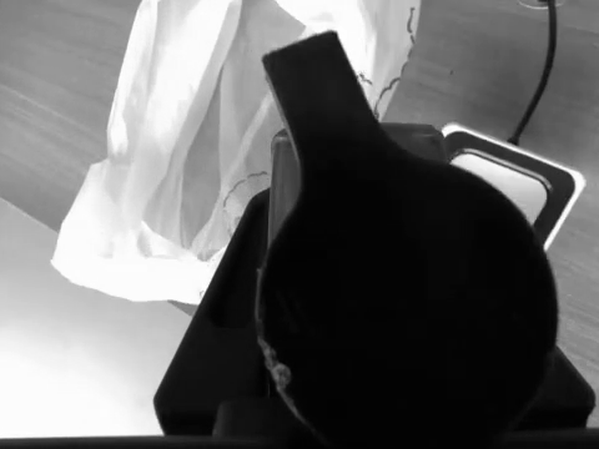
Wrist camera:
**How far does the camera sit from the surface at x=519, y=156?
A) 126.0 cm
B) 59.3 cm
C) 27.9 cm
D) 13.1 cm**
C)

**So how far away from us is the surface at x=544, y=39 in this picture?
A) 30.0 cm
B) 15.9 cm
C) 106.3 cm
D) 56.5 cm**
A)

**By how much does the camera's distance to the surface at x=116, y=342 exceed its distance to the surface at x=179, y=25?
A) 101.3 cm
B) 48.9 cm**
A)

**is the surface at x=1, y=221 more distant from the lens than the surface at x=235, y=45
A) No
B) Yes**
B)

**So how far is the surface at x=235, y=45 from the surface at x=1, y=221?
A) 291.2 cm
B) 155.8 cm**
B)

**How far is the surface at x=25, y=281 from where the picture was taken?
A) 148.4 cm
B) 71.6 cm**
A)

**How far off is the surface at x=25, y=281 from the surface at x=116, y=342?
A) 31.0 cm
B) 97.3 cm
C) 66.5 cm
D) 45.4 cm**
D)

